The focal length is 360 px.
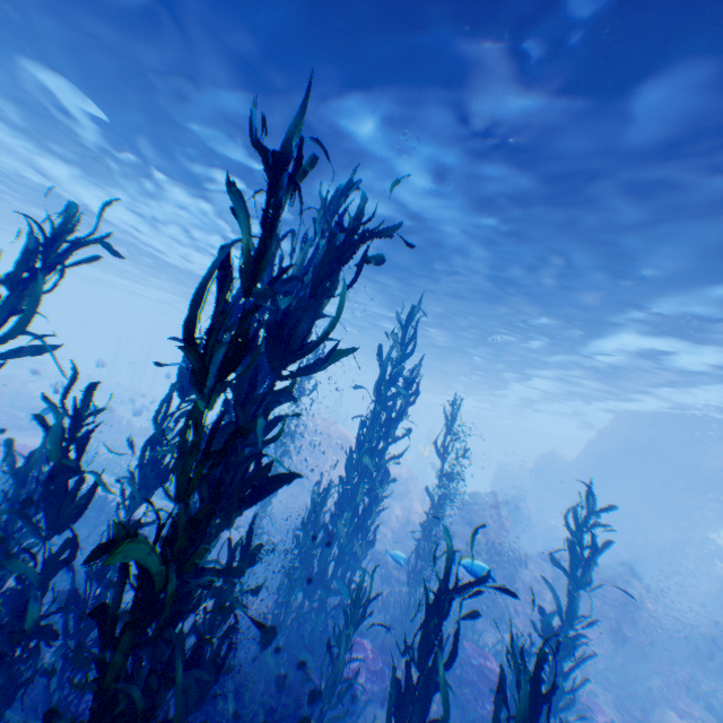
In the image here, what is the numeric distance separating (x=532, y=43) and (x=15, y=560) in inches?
374

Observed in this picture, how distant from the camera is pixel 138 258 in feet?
92.8

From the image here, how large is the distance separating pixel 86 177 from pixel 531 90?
18.9 meters

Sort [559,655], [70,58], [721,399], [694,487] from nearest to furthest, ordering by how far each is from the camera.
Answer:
[559,655], [70,58], [721,399], [694,487]

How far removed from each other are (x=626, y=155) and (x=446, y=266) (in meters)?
7.18

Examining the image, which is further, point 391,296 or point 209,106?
point 391,296

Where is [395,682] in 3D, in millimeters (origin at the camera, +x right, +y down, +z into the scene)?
(375, 3502, 3939)

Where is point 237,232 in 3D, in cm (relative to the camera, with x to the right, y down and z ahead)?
(-592, -619, 1730)

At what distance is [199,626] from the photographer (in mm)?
4891

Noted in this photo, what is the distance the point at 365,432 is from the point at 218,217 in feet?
43.5

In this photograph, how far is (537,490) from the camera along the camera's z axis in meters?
32.1

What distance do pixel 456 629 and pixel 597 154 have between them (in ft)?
29.4

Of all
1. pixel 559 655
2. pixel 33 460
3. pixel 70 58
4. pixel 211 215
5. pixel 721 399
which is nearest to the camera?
pixel 33 460

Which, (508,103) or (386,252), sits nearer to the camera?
(508,103)

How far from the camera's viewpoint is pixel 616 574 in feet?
47.8

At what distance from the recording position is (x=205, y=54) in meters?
8.11

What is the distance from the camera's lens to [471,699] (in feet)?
28.1

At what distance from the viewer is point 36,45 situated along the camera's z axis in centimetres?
942

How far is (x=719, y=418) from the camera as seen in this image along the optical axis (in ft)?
73.7

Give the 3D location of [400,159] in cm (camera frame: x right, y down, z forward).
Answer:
(101, -525, 941)

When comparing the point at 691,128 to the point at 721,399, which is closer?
the point at 691,128

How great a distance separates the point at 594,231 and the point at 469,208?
3386mm

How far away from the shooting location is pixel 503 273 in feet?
44.3
